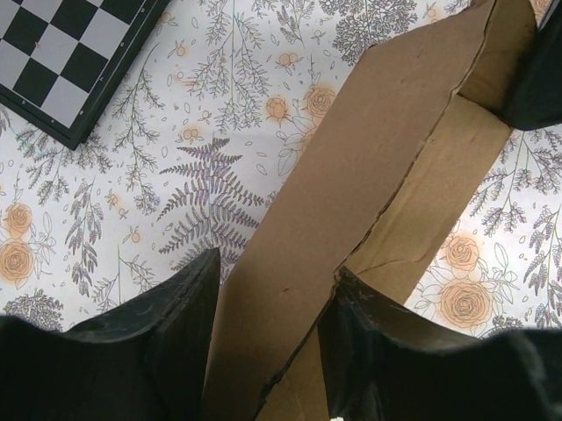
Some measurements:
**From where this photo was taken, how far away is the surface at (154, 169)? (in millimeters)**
approx. 344 mm

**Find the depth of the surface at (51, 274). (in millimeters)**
approx. 351 mm

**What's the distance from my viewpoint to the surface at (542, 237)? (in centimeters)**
approx. 30.3 cm

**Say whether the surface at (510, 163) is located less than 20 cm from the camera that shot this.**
no

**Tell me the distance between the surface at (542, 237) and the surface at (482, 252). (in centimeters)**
approx. 4.7 cm

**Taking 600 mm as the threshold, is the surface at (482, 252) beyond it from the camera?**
no

